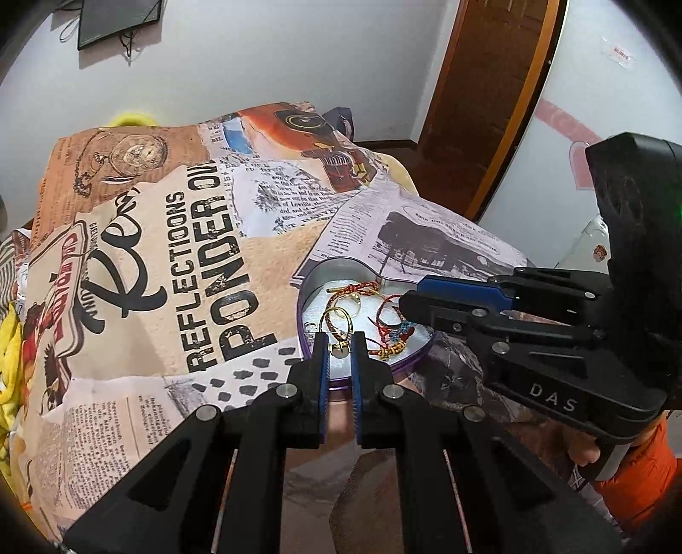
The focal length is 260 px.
Between the point at (x=353, y=74) and the point at (x=493, y=280), the one that lies farther from the camera is the point at (x=353, y=74).
In this image, the depth of the point at (x=471, y=323) is roughly 105 mm.
The distance from the point at (x=210, y=363) to the point at (x=471, y=323) is 166 mm.
In this image, the depth of the point at (x=210, y=363) is roughly 161 mm.
The depth of the point at (x=307, y=80) is 1176 mm.
The range from the camera to the point at (x=352, y=437) is 139 mm.
